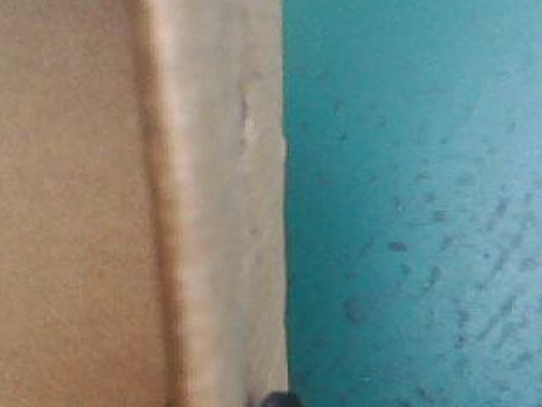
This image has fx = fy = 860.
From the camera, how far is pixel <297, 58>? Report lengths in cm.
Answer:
29.0 centimetres
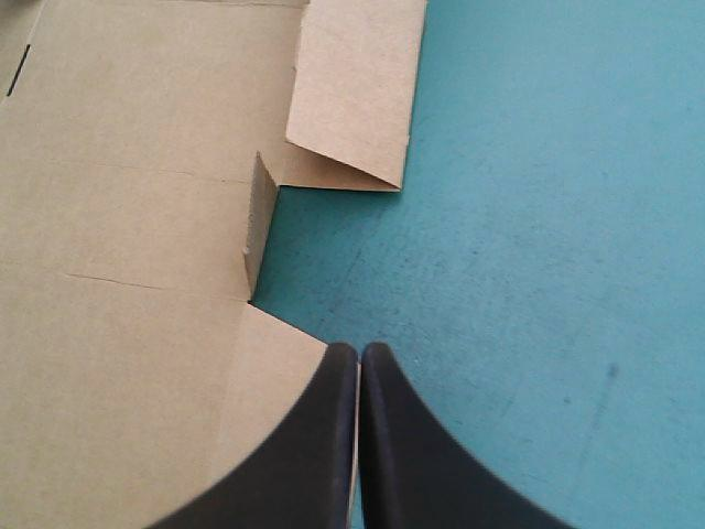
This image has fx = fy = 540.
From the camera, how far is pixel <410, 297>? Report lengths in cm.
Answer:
40.6 centimetres
